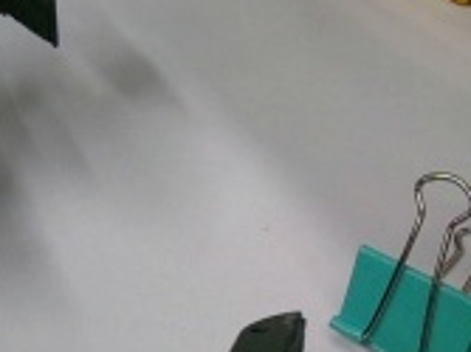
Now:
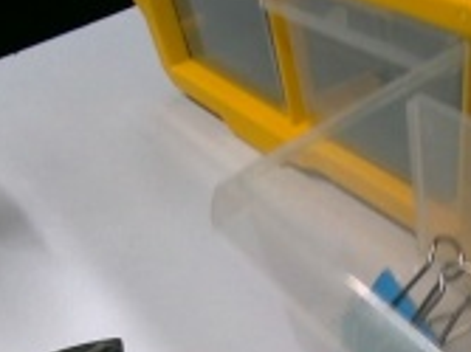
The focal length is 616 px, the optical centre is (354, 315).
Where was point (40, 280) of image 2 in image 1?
[180, 145]
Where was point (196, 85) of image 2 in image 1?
out of view
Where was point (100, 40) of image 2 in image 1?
out of view
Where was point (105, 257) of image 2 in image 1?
[254, 119]
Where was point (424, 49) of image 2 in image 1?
out of view
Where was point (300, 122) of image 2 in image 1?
out of view
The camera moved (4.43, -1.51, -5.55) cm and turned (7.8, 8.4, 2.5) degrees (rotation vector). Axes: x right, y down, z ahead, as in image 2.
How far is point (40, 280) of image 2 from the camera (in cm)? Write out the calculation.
Same point in image 1: (180, 145)
Lens distortion: small
Without the rotation = (180, 145) rotated by (-7.8, -8.4, -2.5) degrees = (78, 236)
Parallax in y = 236 - 280 = -44 px
Pixels from centre = 236 - 315 = -79 px
Depth = (focal length × move down - pixels from centre × move ahead) / parallax = (616 × (-1.51) - (-79) × (-5.55)) / (-44) = (-930.16 - 438.45) / (-44) = -1368.61 / (-44) = 31.1 cm
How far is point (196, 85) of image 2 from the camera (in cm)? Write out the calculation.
Same point in image 1: out of view, so can't triangulate
Depth ≈ 37.8 cm
